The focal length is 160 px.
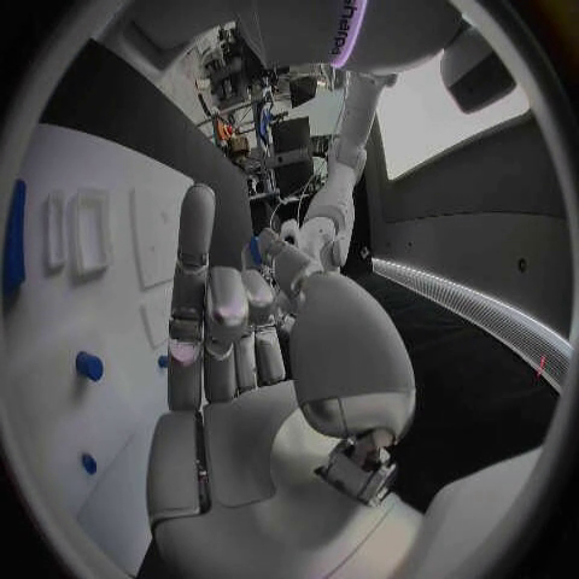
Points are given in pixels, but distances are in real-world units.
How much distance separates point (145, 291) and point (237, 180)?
545 millimetres

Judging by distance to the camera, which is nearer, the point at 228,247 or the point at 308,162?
the point at 228,247

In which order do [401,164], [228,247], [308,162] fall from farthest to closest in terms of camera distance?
[401,164]
[308,162]
[228,247]

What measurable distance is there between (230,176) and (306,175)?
911mm

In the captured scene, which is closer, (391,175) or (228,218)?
(228,218)

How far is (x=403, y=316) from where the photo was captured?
147.8 centimetres

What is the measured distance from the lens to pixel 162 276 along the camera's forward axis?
20.6 cm

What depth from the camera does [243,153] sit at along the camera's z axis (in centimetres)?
135.9

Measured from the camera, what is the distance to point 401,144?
1513 mm

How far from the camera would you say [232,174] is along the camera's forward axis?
21.17 inches

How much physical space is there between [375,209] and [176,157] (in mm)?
3224

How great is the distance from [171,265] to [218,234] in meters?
0.21

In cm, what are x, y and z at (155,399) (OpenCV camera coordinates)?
(-17.5, 11.9, 15.8)

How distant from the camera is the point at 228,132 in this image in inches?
46.85

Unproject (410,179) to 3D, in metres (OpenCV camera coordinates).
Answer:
(1.593, -1.124, 1.538)

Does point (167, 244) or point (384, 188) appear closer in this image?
point (167, 244)

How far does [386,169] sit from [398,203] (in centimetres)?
49.4

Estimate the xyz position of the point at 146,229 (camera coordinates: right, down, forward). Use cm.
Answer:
(-19.7, -6.8, 17.6)

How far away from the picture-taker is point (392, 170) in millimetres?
1843

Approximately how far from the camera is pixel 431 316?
1.34 metres

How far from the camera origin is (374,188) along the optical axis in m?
2.51

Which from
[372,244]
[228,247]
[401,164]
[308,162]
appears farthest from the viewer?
[372,244]

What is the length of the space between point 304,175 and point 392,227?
187.8 cm
